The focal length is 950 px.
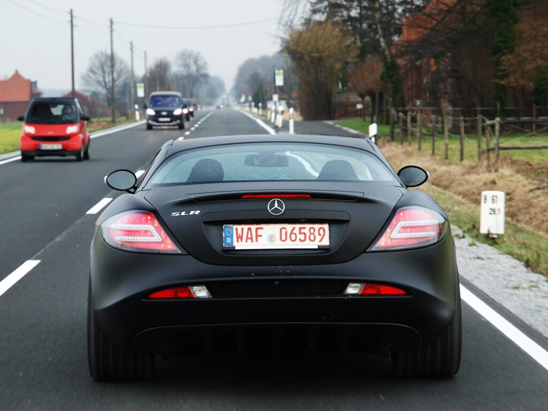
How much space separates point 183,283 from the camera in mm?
4309

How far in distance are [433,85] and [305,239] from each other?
120ft

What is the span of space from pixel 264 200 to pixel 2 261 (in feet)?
17.2

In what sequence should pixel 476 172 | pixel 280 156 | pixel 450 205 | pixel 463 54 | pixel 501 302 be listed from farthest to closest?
pixel 463 54 → pixel 476 172 → pixel 450 205 → pixel 501 302 → pixel 280 156

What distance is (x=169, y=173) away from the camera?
5.28m

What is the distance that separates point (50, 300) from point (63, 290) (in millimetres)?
405

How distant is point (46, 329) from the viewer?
610 cm

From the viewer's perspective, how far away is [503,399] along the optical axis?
4508mm

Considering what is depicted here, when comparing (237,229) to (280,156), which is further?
(280,156)

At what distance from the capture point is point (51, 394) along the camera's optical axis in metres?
4.62

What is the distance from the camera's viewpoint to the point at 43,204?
14328 millimetres

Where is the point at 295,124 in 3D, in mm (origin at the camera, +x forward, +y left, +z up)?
(51688, -1182, 4394)

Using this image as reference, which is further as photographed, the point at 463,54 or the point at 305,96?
the point at 305,96

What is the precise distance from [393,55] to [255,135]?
32240 mm

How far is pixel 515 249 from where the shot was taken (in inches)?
373

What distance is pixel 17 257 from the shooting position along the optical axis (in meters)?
9.23

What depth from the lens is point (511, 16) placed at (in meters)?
35.6

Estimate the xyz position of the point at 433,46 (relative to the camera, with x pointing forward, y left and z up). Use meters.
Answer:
(37.16, -6.26, 6.22)

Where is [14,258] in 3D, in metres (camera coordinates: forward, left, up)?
(9.20, 2.52, -0.51)

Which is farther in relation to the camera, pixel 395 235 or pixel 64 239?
pixel 64 239

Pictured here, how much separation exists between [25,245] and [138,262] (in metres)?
5.97

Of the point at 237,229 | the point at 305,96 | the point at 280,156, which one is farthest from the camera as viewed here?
the point at 305,96

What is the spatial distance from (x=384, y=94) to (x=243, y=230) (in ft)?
152
